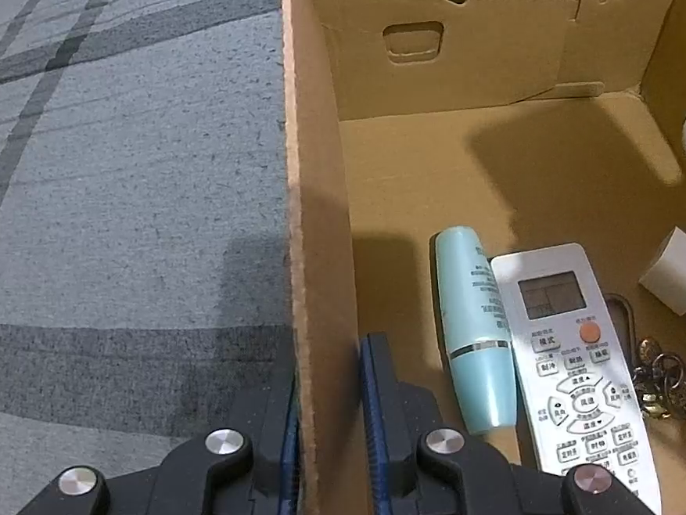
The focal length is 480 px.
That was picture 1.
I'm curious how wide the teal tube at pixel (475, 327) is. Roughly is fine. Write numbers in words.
twenty-nine millimetres
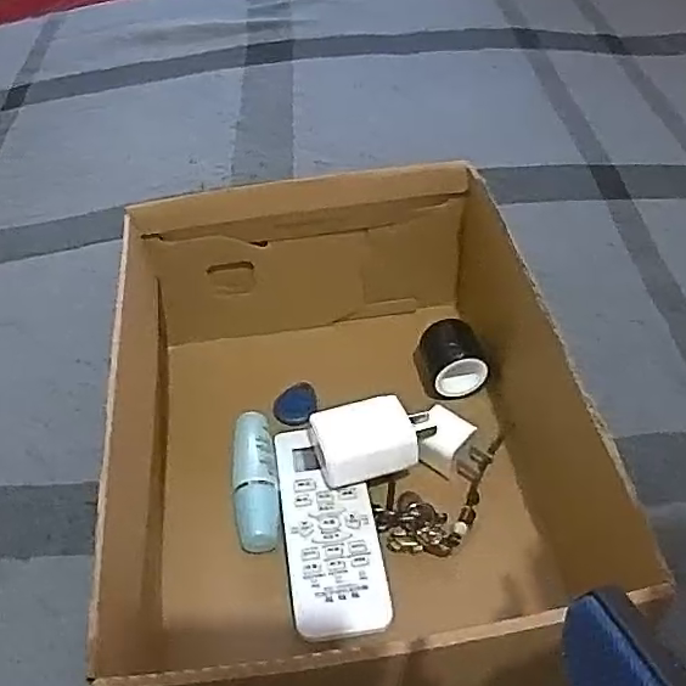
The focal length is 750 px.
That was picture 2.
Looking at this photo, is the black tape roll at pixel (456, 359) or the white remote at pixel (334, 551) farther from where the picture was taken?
the black tape roll
